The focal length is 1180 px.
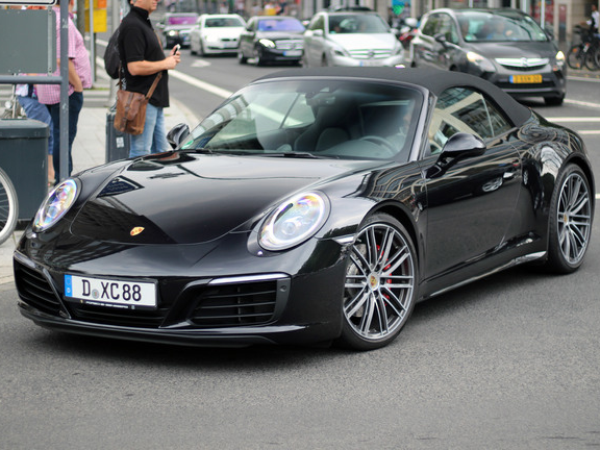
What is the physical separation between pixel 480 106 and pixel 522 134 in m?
0.33

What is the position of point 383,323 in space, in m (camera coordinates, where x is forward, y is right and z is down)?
(5.38, 0.38, 0.45)

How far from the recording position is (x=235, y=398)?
459 cm

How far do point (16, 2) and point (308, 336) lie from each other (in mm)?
3769

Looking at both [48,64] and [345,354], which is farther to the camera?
[48,64]

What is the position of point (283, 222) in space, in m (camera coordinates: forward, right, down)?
(5.05, -0.07, -0.01)

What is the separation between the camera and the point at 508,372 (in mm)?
4960

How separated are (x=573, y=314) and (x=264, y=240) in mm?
1936

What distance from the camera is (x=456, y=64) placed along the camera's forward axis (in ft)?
64.5

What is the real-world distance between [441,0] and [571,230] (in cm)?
4819

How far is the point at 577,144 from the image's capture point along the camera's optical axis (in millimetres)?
7209

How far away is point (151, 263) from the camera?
4.92 meters

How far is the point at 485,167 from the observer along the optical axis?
6191 mm

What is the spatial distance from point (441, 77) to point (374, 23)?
20528mm

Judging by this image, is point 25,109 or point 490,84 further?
point 25,109

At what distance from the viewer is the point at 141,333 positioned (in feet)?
16.2

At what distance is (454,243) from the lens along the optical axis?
593cm

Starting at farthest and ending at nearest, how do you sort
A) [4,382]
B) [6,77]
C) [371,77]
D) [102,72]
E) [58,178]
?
[102,72] → [58,178] → [6,77] → [371,77] → [4,382]

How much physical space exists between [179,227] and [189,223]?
45 millimetres

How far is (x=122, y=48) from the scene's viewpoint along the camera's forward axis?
352 inches

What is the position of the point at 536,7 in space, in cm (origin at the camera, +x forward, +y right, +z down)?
(4352, 871, -798)

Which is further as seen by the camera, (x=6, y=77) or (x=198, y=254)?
(x=6, y=77)

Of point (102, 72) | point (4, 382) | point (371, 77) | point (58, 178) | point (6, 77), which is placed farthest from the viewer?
point (102, 72)
